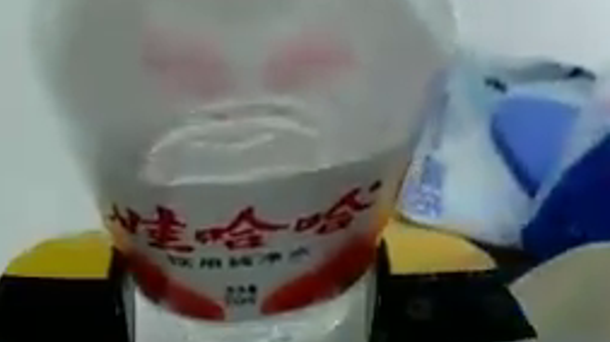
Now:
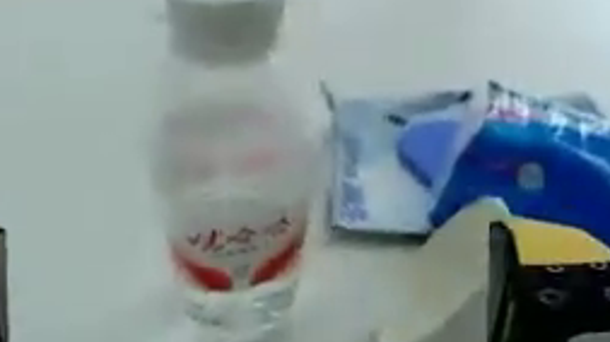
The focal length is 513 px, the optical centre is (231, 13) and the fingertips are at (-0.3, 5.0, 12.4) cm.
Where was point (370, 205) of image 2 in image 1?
[448, 194]
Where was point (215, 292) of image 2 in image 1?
[197, 324]
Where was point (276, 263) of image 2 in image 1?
[313, 282]
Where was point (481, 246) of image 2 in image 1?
out of view
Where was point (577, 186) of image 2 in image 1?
out of view
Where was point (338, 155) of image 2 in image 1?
[428, 117]
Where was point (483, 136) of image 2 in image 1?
out of view
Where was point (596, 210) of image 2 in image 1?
out of view
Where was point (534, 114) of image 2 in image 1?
out of view
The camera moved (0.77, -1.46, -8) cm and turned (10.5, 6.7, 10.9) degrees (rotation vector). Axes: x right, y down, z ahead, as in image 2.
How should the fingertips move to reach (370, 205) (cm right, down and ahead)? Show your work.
Match in image 1: (448, 194)
Lens distortion: too large to triangulate
Estimated depth: about 26.7 cm
Right of the camera: about 7.8 cm
Down from the camera: about 10.8 cm
From the fingertips = (right, down, depth) - fingertips = (7.8, 10.8, 26.7) - (-0.3, 5.0, 12.4) = (8.1, 5.8, 14.3) cm
Would the fingertips close on that exact spot? no
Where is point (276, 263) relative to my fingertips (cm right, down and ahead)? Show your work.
Match in image 1: (313, 282)
Lens distortion: noticeable, but triangulation still works here
With the camera's turn undone = (313, 282) rotated by (-10.5, -6.7, -10.9) degrees = (322, 391)
Shift in y = 391 - 263 = 128 px
Pixels from centre = 391 - 13 = 378 px
Depth = (focal length * move down - pixels from centre * move ahead) / shift = (513 * (-1.46) - 378 * (-8)) / 128 = (-748.98 - (-3024)) / 128 = 2275.02 / 128 = 17.8 cm
Right of the camera: about 1.7 cm
Down from the camera: about 9.5 cm
From the fingertips = (right, down, depth) - fingertips = (1.7, 9.5, 17.8) - (-0.3, 5.0, 12.4) = (2.0, 4.5, 5.4) cm
Would the fingertips close on that exact spot? no
